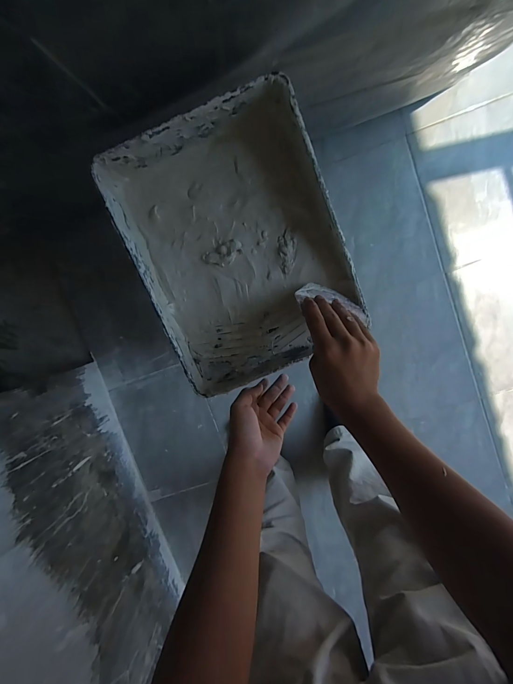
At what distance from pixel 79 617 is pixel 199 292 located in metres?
0.73

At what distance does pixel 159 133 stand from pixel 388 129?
2.407 ft

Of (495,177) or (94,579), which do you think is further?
(495,177)

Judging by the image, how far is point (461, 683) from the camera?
345 millimetres

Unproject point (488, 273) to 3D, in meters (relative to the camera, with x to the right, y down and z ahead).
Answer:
(0.663, -0.196, 0.889)

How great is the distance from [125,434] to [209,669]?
0.86m

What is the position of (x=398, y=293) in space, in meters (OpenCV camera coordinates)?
(0.407, -0.138, 0.892)

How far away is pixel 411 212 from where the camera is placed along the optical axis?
874 millimetres

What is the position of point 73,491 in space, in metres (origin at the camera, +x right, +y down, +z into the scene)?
(-0.442, 0.362, 0.753)

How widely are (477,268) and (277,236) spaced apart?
2.451 feet

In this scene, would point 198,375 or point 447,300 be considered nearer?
point 198,375

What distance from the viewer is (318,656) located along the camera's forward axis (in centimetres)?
40.9

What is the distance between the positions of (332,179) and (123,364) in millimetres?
828

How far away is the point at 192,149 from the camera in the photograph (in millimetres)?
445

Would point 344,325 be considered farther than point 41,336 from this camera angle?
No

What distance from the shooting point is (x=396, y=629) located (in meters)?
0.42

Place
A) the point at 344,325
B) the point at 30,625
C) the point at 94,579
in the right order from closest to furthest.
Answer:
the point at 344,325 < the point at 30,625 < the point at 94,579

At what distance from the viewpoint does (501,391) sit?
3.057 ft

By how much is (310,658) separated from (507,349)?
91.4 cm

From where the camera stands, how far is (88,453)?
0.83 m

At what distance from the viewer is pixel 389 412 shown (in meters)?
0.33

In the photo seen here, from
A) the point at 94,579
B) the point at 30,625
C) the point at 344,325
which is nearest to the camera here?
the point at 344,325

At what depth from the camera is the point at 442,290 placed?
898 mm
